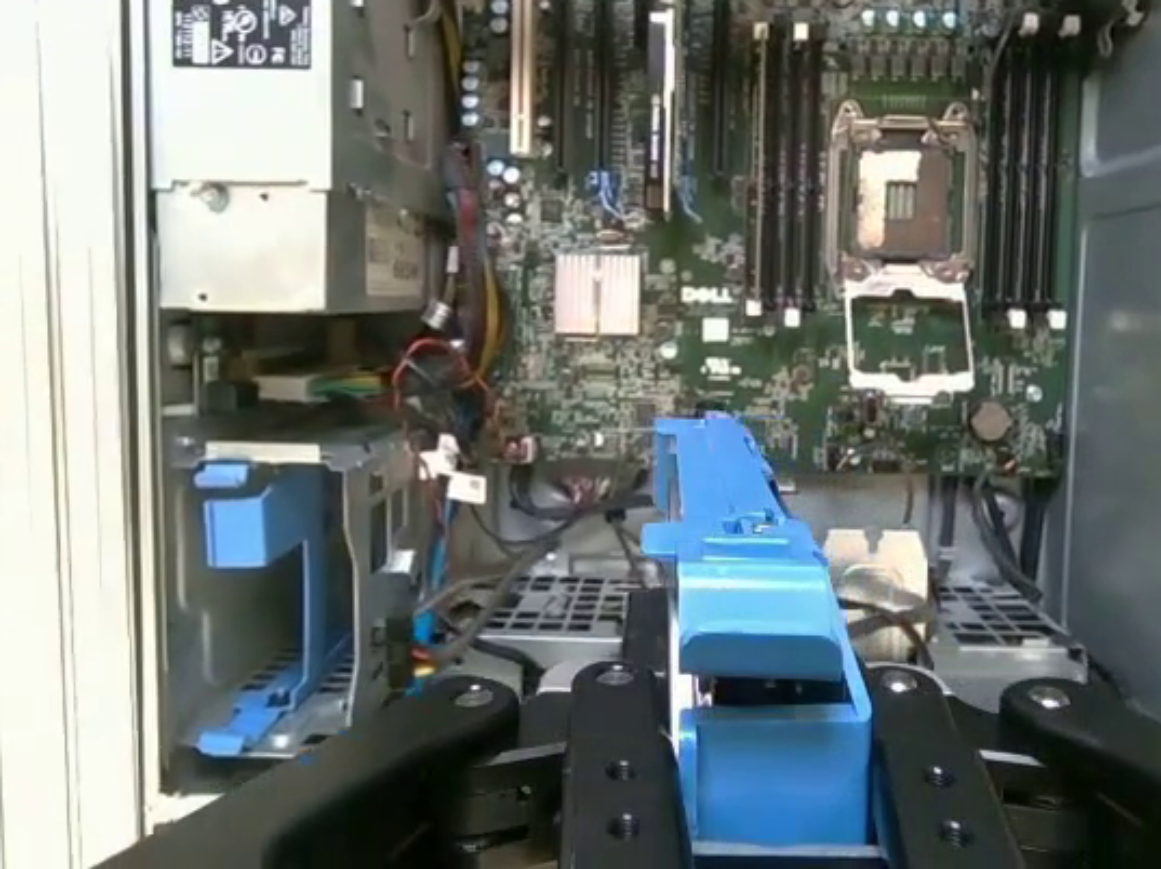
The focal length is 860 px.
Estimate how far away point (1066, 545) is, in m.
0.458
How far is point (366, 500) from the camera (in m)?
0.348
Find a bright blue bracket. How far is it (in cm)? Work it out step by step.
Pixel: (775, 777)
Edge pixels: (678, 645), (842, 618)
Size in the image = √((842 - 678)² + (645 - 618)²) = 166 px
Physical size ≈ 2.0 cm
Depth = focal length × physical size / size in the image = 860 × 2.0 / 166 = 10.4 cm
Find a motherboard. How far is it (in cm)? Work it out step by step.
Pixel: (775, 139)
Edge pixels: (485, 168), (1071, 182)
Size in the image = √((1071 - 485)² + (182 - 168)²) = 586 px
Physical size ≈ 30.7 cm
Depth = focal length × physical size / size in the image = 860 × 30.7 / 586 = 45.1 cm
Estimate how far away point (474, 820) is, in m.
0.102
